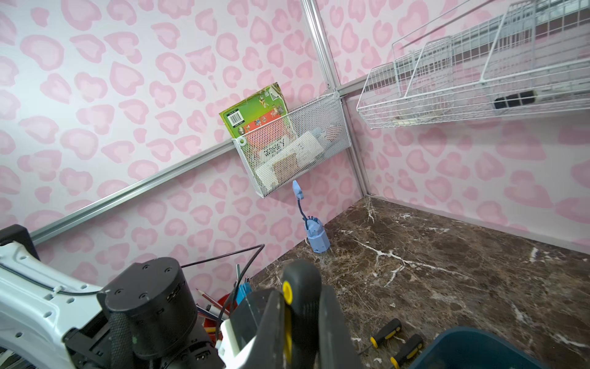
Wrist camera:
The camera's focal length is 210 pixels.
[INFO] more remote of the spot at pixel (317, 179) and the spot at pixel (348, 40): spot at pixel (317, 179)
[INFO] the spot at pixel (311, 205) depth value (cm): 80
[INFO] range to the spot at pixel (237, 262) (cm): 71
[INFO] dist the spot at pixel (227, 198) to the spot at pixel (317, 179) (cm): 33
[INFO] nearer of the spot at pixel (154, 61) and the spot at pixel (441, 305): spot at pixel (441, 305)
